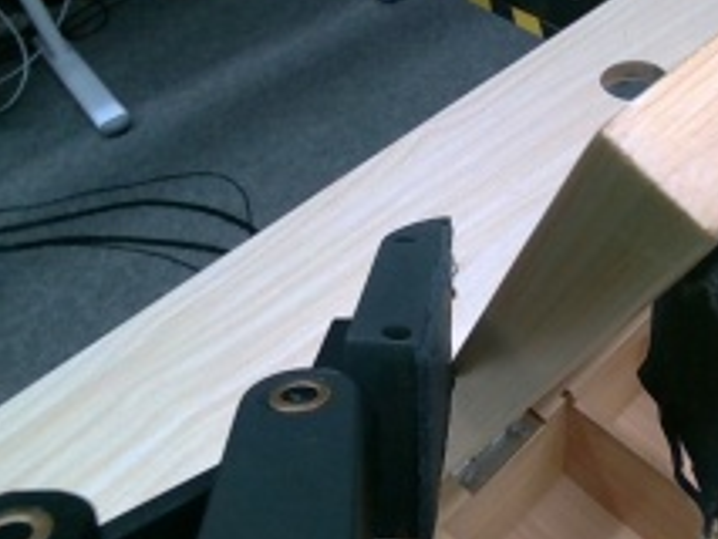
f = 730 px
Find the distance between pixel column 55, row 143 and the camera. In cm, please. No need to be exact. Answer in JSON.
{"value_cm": 173}
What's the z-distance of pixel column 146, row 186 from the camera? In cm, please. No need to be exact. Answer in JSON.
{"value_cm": 157}
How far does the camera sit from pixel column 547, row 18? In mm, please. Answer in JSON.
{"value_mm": 1685}
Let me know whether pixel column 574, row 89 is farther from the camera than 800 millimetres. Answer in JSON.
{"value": false}
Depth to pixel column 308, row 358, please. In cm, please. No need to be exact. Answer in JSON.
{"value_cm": 41}
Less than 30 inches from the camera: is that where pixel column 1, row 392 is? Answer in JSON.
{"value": false}
